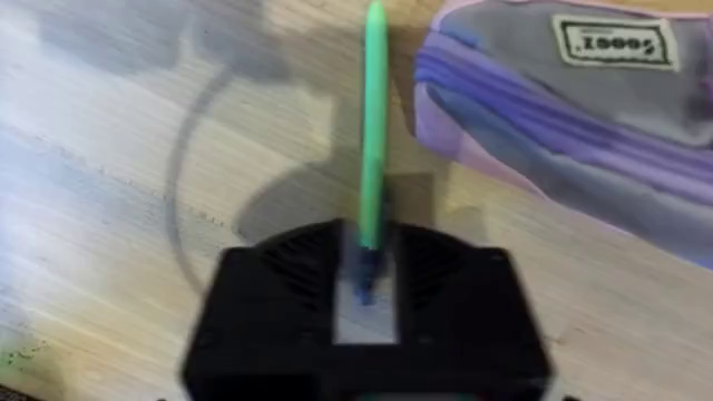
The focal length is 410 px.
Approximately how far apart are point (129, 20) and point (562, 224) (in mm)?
228

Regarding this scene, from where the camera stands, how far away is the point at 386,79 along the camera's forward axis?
182mm

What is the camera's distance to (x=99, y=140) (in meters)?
0.197

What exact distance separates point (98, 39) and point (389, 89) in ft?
0.440

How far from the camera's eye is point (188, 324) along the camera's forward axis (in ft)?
0.739

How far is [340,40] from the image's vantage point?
185mm

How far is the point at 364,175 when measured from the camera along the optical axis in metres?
0.197

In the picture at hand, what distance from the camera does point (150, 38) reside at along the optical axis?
18.4 cm

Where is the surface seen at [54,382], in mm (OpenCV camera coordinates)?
(-178, 109, 236)

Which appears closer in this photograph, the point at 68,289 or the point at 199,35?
the point at 199,35

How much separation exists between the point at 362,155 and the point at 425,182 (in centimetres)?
3.4

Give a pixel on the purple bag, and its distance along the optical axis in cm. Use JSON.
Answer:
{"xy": [558, 123], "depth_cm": 11.7}

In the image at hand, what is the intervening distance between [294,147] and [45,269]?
15.0cm

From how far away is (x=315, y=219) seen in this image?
0.208 m

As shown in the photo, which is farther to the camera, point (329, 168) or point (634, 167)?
point (329, 168)

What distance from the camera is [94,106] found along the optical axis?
193 mm

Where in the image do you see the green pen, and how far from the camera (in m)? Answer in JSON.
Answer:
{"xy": [371, 123], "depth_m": 0.186}

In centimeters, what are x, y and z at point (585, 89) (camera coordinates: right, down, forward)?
(6.6, -3.1, 12.0)
